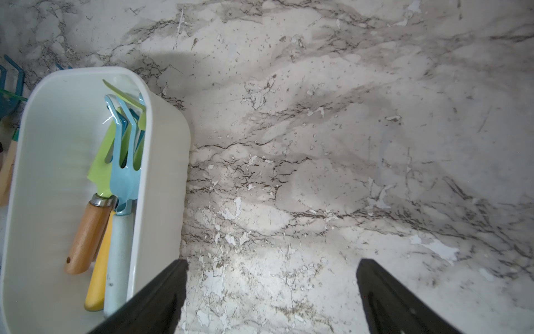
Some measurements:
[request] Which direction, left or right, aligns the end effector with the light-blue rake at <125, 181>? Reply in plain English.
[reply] The lateral correction needed for the light-blue rake at <125, 181> is to the left.
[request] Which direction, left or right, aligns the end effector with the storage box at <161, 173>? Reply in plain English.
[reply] The lateral correction needed for the storage box at <161, 173> is to the left.
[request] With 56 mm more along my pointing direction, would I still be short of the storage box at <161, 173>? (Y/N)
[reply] Y
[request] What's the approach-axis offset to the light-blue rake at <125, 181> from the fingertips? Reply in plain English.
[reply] Measured along the approach axis, the fingertips are short of the light-blue rake at <125, 181> by 4.3 in.
